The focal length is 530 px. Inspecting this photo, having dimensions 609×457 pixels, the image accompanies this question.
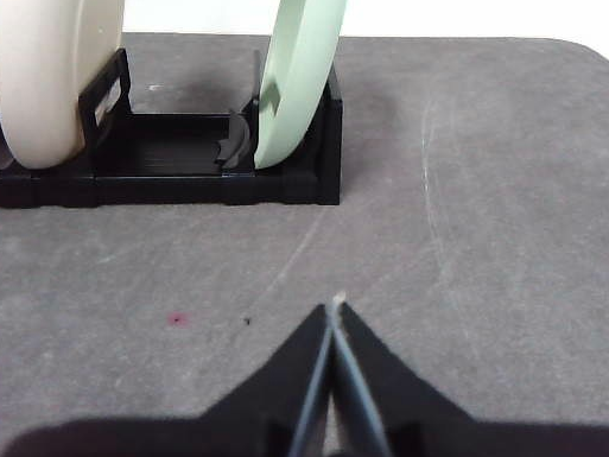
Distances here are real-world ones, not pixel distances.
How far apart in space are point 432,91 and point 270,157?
0.938 feet

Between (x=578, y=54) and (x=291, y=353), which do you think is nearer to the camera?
(x=291, y=353)

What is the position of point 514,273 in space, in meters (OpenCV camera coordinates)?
(0.131, 0.028, 0.329)

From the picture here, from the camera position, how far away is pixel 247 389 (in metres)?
0.088

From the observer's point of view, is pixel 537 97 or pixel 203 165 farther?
pixel 537 97

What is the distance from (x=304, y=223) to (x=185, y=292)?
0.098 metres

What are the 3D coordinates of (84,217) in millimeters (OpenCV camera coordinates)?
(-148, -7, 372)

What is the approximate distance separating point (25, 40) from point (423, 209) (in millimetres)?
267

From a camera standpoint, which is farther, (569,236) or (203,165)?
(203,165)

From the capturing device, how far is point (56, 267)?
0.330 meters

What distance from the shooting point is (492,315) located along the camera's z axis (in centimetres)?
30.0

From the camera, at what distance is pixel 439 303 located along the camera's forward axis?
0.307 metres

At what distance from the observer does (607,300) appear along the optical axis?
30.8 cm

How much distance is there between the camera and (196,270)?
32.9cm

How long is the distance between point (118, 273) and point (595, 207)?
33.6 centimetres

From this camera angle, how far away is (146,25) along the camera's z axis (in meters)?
0.714

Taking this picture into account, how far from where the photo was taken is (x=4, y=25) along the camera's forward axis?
28.4cm

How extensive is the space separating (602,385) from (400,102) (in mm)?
355

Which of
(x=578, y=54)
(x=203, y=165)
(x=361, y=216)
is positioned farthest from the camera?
(x=578, y=54)

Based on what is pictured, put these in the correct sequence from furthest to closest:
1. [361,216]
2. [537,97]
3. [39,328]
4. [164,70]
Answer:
[164,70], [537,97], [361,216], [39,328]

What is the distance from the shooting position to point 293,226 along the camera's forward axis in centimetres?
36.8

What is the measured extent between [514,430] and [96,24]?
1.243 feet

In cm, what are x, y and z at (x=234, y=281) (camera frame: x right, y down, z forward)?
(-4.1, 3.2, 32.2)
